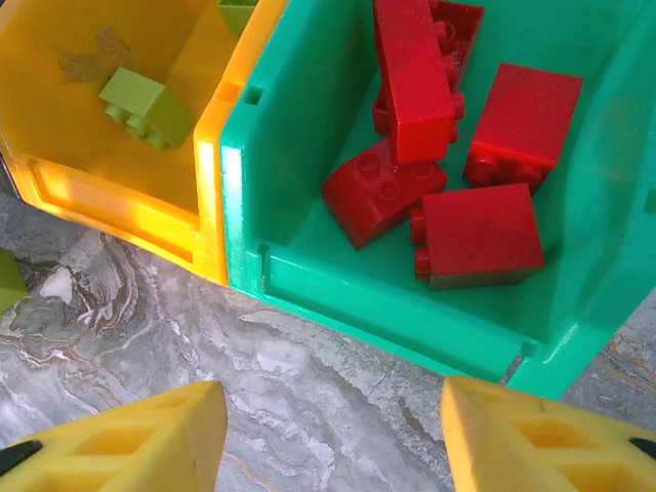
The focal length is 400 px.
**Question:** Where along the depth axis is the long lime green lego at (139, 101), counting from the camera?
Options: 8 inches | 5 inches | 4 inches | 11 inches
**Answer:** 8 inches

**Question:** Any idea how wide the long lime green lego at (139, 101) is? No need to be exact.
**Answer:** 1 inch

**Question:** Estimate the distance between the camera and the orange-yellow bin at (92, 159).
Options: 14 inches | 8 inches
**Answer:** 8 inches

